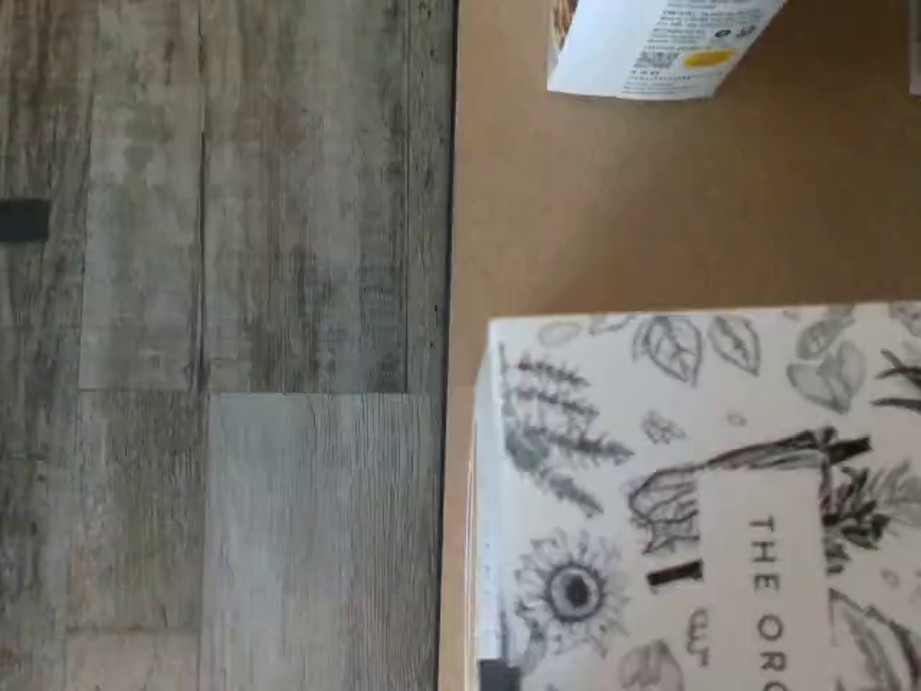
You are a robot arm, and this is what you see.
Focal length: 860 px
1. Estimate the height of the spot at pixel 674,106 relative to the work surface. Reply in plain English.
Measured up from the work surface, the spot at pixel 674,106 is at 0.0 cm.
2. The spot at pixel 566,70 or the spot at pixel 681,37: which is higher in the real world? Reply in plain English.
The one that's higher is the spot at pixel 681,37.
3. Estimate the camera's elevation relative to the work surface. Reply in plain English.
The lens's height over the work surface is 29.5 cm.
